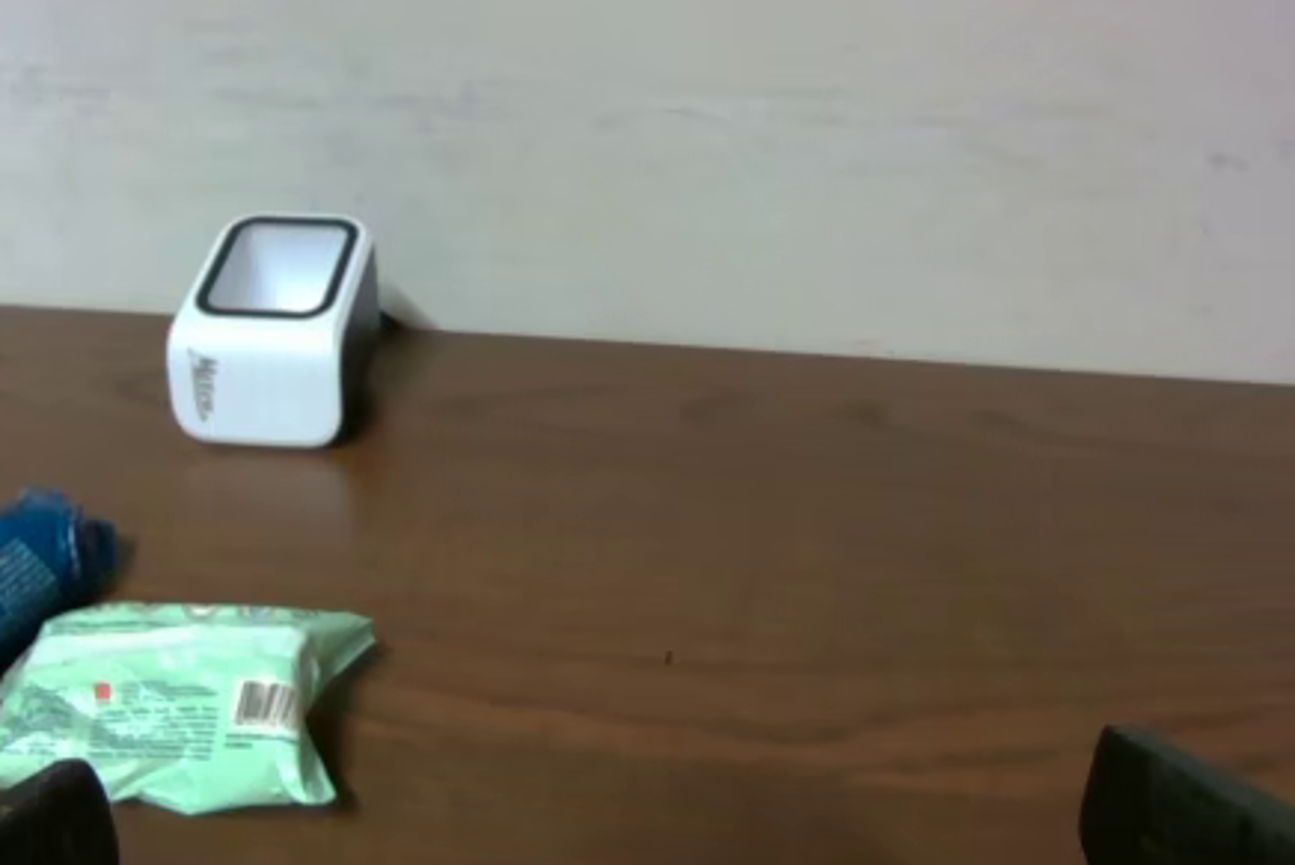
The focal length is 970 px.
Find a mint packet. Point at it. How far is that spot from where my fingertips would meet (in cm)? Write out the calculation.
Where the fingertips would meet: pixel (574, 834), depth: about 9.5 cm
Mint packet: pixel (158, 691), depth: about 30.0 cm
Ahead = object depth - fingertip depth = 30.0 - 9.5 = 20.5 cm
Right of the fingertips: about -13.0 cm
Down from the fingertips: about 3.1 cm
Straight-line distance = sqrt(ahead^2 + right^2 + down^2) = sqrt(20.5^2 + (-13.0)^2 + 3.1^2) = 24.5 cm
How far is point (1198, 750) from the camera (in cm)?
33.1
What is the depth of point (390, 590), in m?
0.401
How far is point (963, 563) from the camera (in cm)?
42.3
